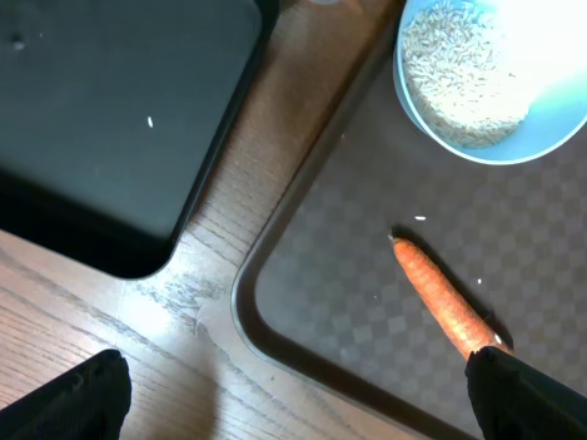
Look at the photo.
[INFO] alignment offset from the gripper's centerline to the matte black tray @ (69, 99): 5.4 inches to the left, 1.3 inches up
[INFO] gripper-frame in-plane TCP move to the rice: 4.2 inches to the right, 1.3 inches up
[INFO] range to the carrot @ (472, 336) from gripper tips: 8.2 inches
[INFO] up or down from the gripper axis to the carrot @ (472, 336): down
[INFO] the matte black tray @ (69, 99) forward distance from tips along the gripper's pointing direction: 7.2 inches
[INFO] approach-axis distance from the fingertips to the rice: 7.2 inches
